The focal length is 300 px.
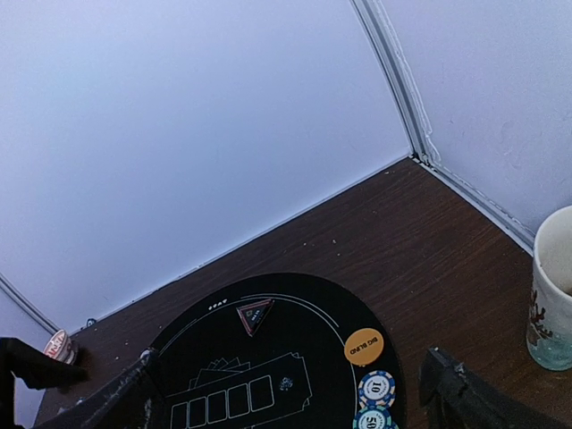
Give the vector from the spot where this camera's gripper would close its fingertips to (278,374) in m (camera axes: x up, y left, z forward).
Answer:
(-0.152, 0.017, 0.258)

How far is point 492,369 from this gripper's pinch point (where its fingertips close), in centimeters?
26.0

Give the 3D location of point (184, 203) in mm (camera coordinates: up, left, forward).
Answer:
(19, 221, 610)

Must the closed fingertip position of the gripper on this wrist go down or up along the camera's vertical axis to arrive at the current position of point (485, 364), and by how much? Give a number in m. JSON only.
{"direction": "down", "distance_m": 0.098}

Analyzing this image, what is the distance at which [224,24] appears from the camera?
1.500 ft

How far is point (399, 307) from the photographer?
13.67 inches

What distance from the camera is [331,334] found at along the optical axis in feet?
1.190

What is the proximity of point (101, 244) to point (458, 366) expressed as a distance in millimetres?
751

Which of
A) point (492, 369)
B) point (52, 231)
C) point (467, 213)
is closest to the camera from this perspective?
point (492, 369)

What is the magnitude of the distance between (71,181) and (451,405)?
2.385 ft

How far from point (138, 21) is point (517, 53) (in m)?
0.582

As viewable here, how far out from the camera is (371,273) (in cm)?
41.3

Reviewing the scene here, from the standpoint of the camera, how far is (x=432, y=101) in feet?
1.545

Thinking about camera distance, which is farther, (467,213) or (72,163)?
(72,163)

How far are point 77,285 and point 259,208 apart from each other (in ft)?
1.858

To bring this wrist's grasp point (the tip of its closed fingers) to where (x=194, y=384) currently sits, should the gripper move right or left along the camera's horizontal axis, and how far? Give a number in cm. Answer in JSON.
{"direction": "left", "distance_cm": 14.7}

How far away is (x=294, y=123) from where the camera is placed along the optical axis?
1.844 ft

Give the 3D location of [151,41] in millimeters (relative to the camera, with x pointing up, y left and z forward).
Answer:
(309, 252, 450)

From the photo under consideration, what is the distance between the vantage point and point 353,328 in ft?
1.162

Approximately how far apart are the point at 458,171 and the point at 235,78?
1.477ft

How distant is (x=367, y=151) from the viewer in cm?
60.7

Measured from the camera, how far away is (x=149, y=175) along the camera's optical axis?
1.875 feet

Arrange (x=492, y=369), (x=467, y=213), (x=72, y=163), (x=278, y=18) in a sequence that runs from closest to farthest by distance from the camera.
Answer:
1. (x=492, y=369)
2. (x=467, y=213)
3. (x=278, y=18)
4. (x=72, y=163)

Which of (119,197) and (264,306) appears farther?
(119,197)

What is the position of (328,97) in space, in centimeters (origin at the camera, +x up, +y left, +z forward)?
(21.7, -7.2, 54.5)

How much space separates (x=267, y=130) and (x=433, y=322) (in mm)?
433
